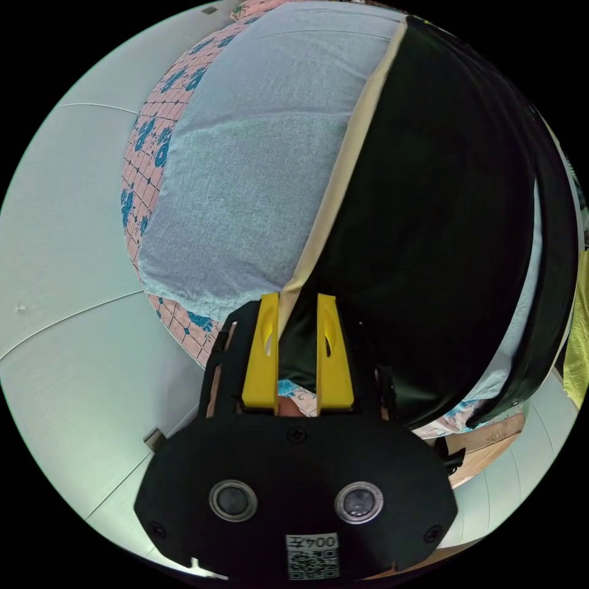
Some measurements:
Could you estimate how far point (165, 373) is from the camera?
=> 25.9 inches.
Between point (150, 364) and point (243, 182), what's closest to the camera?
=> Point (243, 182).
Point (165, 389) is how far from point (165, 373)?
=> 3.8 inches.
How far does the camera sit from point (165, 389)?
=> 25.8 inches.
